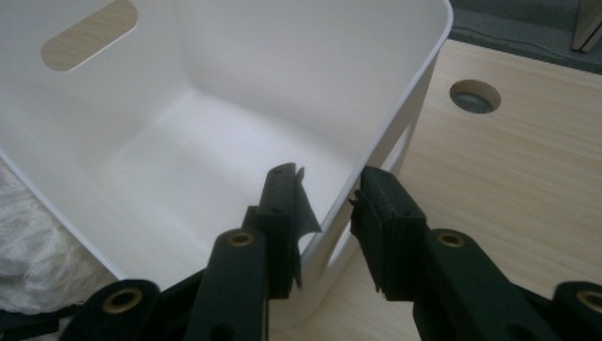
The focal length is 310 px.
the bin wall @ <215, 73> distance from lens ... 31 cm
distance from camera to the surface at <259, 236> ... 7 cm
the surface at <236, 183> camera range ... 27 cm
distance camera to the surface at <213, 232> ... 25 cm
